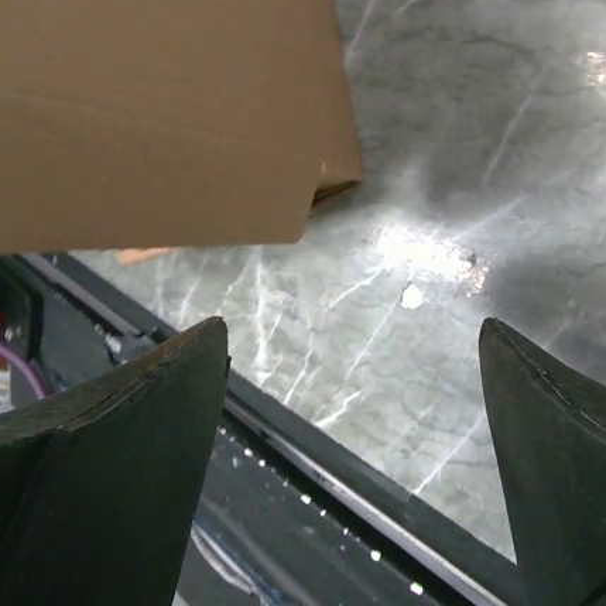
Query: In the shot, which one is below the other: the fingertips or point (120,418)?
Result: point (120,418)
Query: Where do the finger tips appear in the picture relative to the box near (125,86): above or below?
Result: below
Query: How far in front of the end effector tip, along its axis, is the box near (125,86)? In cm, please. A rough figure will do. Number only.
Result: 2
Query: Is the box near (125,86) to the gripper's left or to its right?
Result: left
